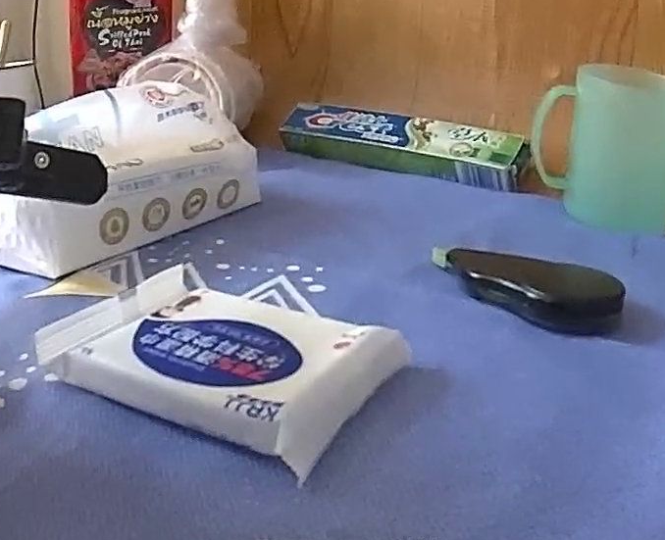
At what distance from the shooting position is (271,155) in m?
0.585

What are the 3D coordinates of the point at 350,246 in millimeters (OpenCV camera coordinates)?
(9, -12, 373)

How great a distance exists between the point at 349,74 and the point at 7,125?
1.595 feet

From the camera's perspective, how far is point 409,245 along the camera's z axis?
37.7cm

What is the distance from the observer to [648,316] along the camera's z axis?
0.980 ft

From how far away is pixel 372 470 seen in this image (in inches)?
7.81

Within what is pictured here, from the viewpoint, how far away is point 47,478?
191 mm

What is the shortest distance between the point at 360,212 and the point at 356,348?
20.8cm

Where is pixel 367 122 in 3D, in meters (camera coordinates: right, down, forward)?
(0.027, -0.118, 0.577)

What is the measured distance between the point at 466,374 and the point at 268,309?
0.074m

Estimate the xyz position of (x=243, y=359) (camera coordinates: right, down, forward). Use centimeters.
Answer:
(-2.8, 2.8, 22.6)

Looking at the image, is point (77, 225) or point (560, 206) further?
point (560, 206)

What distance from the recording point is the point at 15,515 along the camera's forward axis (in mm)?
176

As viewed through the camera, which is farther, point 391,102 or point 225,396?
point 391,102

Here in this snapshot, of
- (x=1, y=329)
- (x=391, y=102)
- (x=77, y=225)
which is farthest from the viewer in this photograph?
(x=391, y=102)

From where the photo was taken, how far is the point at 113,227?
0.341 meters

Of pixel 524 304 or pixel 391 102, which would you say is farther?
pixel 391 102

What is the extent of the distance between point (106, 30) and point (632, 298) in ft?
1.555

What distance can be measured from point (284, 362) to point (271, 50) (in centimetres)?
51.4

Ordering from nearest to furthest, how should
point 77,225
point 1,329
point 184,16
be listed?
point 1,329
point 77,225
point 184,16

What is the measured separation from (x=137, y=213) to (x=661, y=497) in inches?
10.63

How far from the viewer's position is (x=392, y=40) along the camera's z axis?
1.997 feet

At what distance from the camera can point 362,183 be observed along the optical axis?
503 mm
